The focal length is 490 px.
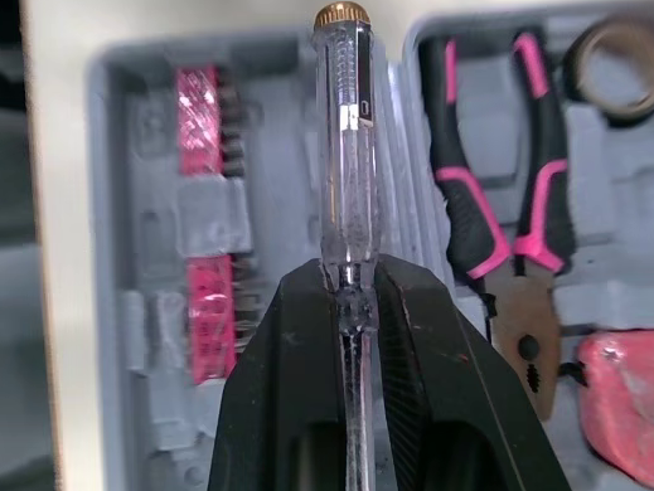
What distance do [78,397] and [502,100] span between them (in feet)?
0.70

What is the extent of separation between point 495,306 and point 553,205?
0.149 ft

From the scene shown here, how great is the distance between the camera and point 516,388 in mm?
64

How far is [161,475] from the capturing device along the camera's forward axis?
7.38 inches

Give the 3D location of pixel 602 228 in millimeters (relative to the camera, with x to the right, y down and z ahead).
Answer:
(110, -7, 200)

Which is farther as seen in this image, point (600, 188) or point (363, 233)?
point (600, 188)

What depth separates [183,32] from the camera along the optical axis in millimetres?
214

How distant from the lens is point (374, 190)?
0.327 feet

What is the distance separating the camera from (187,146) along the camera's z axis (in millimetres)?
192

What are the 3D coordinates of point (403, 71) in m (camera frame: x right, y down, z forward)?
(0.031, -0.071, 0.200)

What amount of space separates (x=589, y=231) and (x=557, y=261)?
0.02 metres

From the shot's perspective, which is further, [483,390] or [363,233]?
[363,233]

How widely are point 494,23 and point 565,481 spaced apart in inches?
7.70

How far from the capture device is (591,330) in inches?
7.79

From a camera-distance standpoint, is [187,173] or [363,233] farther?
[187,173]

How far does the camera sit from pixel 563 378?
0.649 ft

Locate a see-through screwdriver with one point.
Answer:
(347, 145)

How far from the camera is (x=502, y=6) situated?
0.22m
